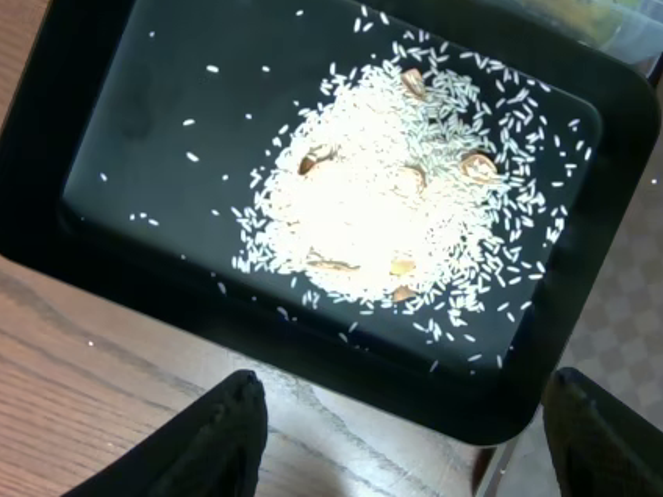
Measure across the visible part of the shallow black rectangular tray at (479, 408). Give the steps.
Real size ≈ 27.3 cm
Opposite edges: (37, 45), (596, 272)
Size in the image = √((596 - 37)² + (272 - 45)²) = 603 px
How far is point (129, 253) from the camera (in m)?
0.264
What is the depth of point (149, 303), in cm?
23.6
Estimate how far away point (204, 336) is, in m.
0.226
